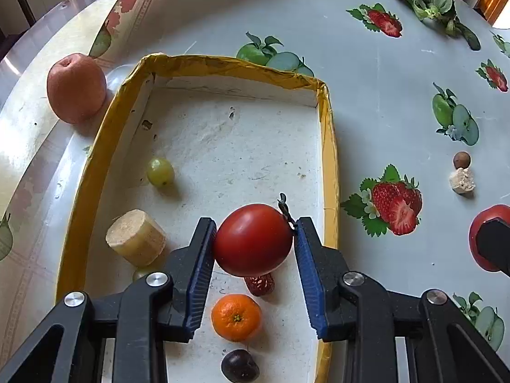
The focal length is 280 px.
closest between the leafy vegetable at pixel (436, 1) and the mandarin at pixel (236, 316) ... mandarin
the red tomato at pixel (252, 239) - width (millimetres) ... 33
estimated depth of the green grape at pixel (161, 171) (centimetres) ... 22.5
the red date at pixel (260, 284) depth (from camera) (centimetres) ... 18.8
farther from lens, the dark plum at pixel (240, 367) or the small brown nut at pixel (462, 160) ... small brown nut
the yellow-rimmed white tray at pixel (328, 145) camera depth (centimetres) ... 24.0
